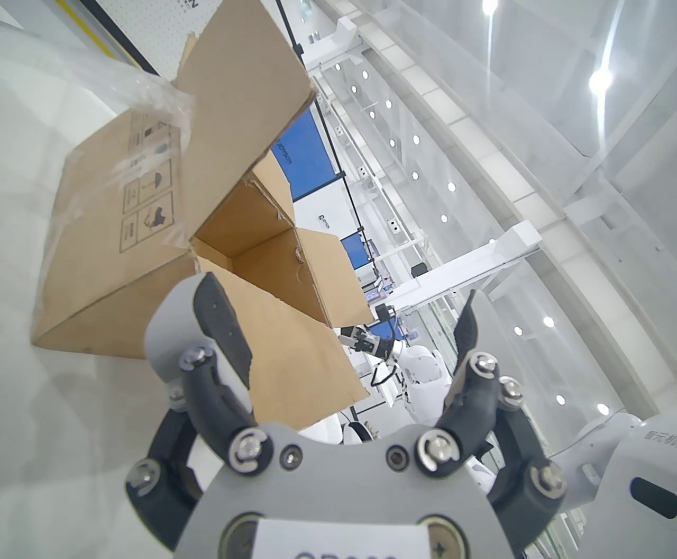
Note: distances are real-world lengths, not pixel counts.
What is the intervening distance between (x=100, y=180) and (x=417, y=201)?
23.242ft

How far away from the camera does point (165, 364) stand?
8.1cm

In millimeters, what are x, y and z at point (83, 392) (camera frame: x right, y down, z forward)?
(-221, 95, 197)

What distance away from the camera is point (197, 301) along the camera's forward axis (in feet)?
0.29

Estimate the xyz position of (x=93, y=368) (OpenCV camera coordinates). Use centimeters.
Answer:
(-22.6, 8.0, 21.2)

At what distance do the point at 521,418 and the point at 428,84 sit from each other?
6642mm

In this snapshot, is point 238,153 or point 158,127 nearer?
point 238,153

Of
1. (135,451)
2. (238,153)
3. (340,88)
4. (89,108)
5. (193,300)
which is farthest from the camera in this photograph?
(340,88)

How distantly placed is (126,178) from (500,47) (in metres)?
5.63

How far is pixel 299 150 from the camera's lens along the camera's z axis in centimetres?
276.2

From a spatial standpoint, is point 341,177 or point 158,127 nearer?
point 158,127

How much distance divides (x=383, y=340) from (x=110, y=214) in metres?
0.61

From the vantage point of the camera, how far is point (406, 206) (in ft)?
22.07

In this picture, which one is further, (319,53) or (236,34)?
(319,53)

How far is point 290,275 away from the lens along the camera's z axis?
0.49 m

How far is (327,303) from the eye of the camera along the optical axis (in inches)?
18.43

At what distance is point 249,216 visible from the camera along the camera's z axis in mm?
452

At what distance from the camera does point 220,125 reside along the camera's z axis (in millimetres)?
163

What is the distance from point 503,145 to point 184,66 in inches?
223.24

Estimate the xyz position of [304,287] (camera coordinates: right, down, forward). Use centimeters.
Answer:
(-7.6, 1.4, 47.6)

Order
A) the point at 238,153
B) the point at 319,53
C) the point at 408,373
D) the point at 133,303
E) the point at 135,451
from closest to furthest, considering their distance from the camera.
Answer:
the point at 238,153 → the point at 133,303 → the point at 135,451 → the point at 408,373 → the point at 319,53

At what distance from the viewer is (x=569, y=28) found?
2690mm

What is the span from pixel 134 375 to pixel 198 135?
0.24 metres
